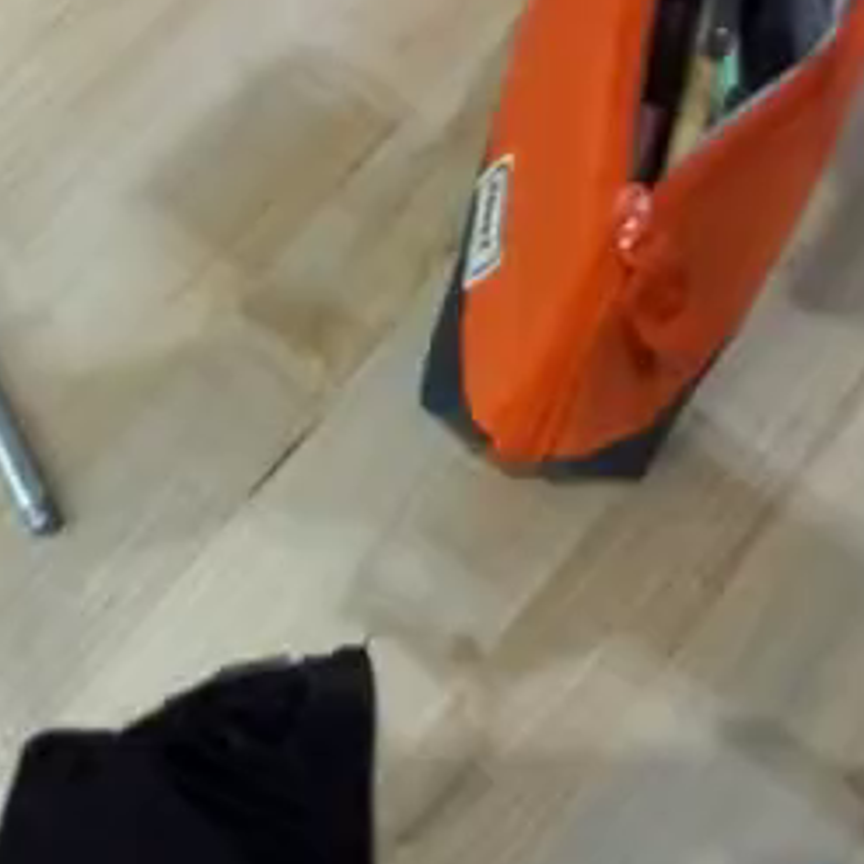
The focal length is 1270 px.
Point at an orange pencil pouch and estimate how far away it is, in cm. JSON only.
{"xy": [687, 36], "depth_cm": 40.2}
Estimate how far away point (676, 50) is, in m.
0.400
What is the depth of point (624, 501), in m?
0.406
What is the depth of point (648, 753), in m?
0.385
